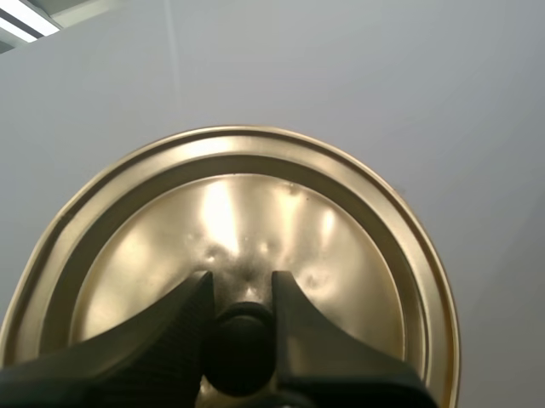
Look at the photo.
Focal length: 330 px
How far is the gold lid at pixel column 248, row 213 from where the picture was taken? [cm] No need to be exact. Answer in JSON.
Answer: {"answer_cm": 14}
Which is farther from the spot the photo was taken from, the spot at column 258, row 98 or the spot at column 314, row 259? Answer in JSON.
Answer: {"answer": "spot at column 258, row 98"}
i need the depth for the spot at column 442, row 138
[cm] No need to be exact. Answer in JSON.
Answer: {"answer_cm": 38}
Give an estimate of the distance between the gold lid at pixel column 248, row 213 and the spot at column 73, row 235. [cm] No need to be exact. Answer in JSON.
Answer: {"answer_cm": 7}
